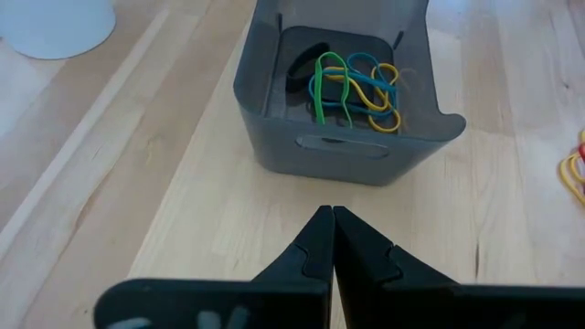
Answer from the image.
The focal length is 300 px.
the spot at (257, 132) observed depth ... 182 mm
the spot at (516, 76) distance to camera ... 310 mm
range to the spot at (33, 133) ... 234 mm
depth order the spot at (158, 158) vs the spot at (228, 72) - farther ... the spot at (228, 72)
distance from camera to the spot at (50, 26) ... 247 mm
